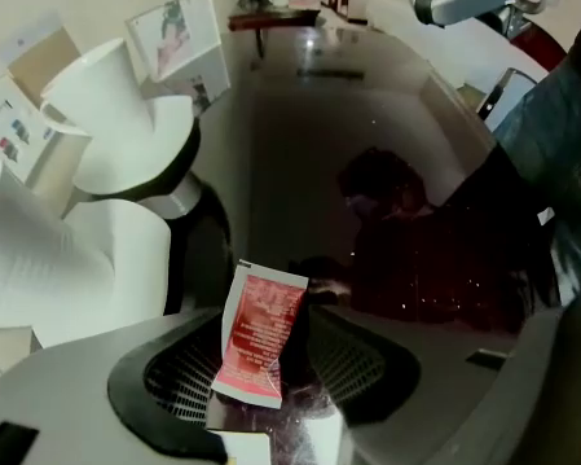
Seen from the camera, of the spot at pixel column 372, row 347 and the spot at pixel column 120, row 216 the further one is the spot at pixel column 120, row 216.
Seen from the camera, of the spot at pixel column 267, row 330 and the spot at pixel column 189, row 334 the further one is the spot at pixel column 267, row 330.
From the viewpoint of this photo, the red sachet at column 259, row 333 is 9 cm away.
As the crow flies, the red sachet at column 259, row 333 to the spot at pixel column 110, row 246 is 11 cm.
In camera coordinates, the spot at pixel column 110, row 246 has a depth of 10 cm.
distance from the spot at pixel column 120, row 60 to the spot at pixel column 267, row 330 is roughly 22 cm
